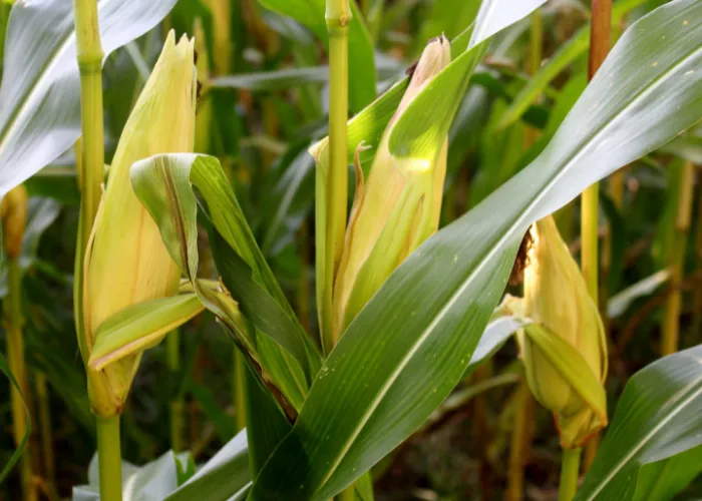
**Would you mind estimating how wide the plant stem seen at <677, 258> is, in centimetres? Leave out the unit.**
1.8

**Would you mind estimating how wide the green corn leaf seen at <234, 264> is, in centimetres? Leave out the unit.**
4.6

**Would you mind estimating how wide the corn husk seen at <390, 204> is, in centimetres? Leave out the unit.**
5.4

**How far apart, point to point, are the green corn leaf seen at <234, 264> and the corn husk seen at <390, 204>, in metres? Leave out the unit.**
0.107

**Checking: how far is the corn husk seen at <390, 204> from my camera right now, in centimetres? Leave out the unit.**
75.8

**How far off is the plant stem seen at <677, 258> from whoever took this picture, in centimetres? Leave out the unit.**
156.9

